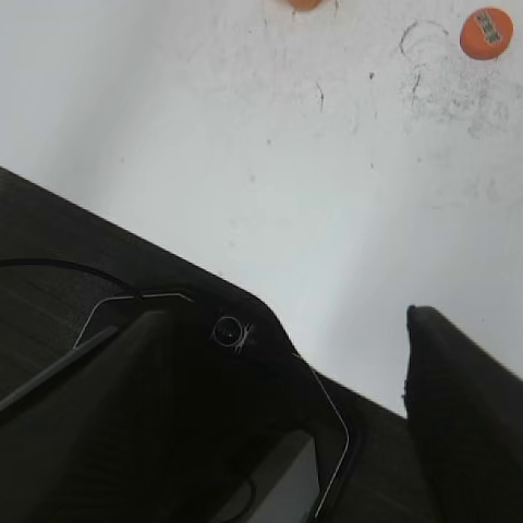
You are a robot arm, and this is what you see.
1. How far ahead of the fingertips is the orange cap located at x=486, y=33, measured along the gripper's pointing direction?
Approx. 23.4 centimetres
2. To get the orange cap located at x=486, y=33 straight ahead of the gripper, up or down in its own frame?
Up
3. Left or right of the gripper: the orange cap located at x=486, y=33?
Right
